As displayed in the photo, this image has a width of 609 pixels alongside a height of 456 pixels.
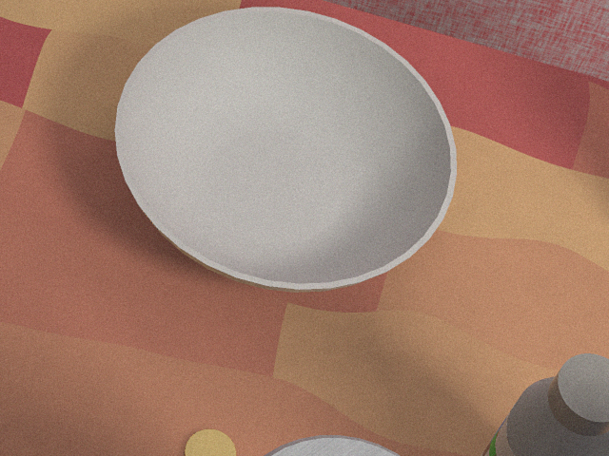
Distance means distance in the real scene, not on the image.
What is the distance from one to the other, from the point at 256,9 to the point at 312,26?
0.030 metres

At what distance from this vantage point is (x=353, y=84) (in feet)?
2.532

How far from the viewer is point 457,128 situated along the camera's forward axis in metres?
0.797

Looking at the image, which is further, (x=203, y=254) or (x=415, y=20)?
(x=415, y=20)

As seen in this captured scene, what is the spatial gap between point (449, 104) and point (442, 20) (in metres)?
0.231

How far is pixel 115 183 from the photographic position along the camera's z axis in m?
0.740

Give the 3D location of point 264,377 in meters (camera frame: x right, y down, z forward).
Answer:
(-0.019, 0.069, 0.697)

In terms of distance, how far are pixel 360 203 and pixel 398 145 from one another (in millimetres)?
36

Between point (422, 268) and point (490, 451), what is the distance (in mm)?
125

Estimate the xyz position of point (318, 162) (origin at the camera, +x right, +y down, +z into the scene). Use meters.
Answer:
(0.007, -0.033, 0.764)

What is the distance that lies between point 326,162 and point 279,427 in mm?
149

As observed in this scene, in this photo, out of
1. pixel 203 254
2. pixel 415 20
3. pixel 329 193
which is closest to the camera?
pixel 203 254

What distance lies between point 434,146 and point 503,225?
2.33 inches

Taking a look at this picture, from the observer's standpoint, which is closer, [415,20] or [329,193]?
[329,193]

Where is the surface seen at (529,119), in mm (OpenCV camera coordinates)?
(120, -58, 809)

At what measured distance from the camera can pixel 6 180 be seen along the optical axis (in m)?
0.730

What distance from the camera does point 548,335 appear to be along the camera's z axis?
29.01 inches

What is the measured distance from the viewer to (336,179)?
0.760m

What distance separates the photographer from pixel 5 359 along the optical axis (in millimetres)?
679

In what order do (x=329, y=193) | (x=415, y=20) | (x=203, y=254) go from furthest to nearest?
(x=415, y=20) → (x=329, y=193) → (x=203, y=254)

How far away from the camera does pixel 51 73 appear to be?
0.770 m

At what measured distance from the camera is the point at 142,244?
2.376 ft

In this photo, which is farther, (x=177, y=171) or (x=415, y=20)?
(x=415, y=20)
